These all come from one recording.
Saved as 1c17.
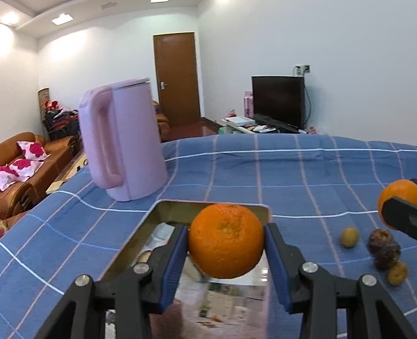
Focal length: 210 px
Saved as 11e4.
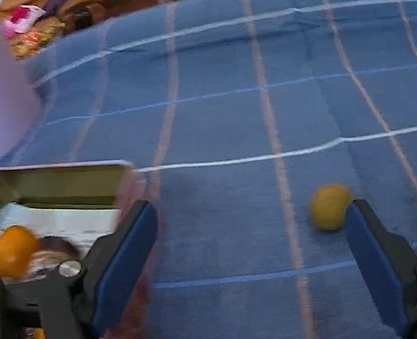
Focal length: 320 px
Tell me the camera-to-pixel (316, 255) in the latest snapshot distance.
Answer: 16.4 cm
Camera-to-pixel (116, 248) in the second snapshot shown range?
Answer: 9.0 cm
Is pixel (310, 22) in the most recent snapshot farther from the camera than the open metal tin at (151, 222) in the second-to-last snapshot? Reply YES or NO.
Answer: YES
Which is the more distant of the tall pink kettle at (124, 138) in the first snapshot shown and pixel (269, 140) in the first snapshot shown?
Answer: Pixel (269, 140) in the first snapshot shown
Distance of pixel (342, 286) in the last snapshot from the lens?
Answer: 14.6 cm
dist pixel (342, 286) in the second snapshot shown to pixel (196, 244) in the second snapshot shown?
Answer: 8.8 cm
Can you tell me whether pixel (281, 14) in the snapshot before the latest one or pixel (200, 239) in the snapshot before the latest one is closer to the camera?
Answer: Pixel (200, 239) in the snapshot before the latest one
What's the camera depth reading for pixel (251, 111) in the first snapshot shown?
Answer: 230.8 cm
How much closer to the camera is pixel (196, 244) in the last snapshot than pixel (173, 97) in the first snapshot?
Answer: 394.1 cm
